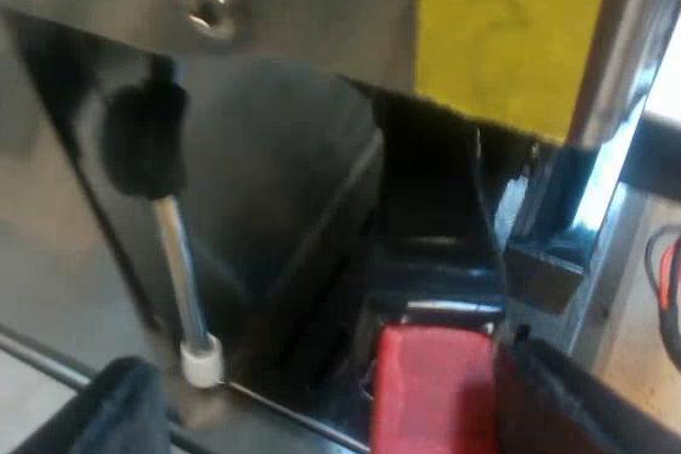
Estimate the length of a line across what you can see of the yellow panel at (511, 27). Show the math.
True size ~ 2.5 cm
Opposite edges: (418, 24), (592, 31)
Apparent size = sqrt((592 - 418)**2 + (31 - 24)**2) = 174 px
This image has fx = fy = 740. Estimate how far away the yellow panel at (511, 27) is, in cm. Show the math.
Depth = focal length * true size / apparent size = 740 * 2.5 / 174 = 10.6 cm
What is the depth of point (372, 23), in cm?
11.8
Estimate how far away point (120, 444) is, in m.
0.099
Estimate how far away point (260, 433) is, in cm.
27.1
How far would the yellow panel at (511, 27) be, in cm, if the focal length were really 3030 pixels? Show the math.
Depth = focal length * true size / apparent size = 3030 * 2.5 / 174 = 43.5 cm
